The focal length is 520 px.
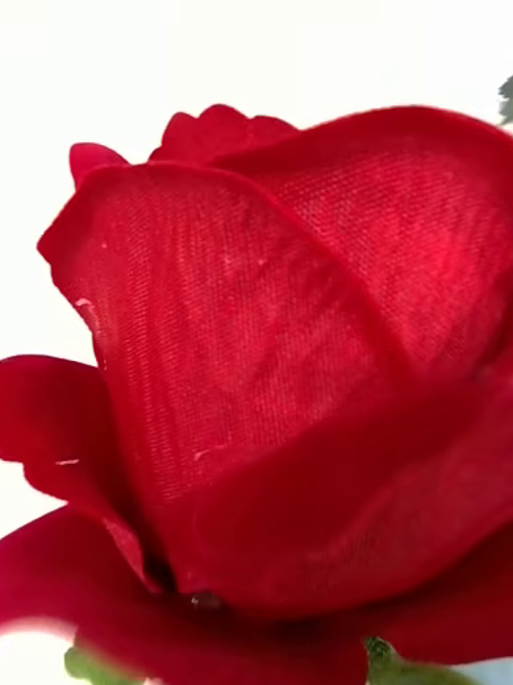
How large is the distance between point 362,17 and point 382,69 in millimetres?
24

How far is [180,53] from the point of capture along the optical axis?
20.8 centimetres

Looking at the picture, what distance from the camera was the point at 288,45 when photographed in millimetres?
210

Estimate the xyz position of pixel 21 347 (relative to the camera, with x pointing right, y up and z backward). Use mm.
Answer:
(-85, -2, -190)

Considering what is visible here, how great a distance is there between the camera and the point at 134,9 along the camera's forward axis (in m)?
0.21

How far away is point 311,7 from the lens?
0.699ft

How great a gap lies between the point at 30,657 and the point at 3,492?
58 millimetres

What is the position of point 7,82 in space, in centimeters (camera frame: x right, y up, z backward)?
(-9.6, 10.0, -20.3)

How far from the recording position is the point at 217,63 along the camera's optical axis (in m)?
0.21

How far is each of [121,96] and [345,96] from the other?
88 mm

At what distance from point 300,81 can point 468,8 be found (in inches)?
3.15

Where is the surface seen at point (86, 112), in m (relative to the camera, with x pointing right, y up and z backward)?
(-0.065, 0.088, -0.203)

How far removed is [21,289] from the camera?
0.19 meters

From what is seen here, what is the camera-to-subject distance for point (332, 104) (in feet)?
0.68

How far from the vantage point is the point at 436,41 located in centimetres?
21.4

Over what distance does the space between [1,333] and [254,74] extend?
0.14 meters

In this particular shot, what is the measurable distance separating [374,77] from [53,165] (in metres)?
0.13

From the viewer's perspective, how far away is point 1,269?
193 mm
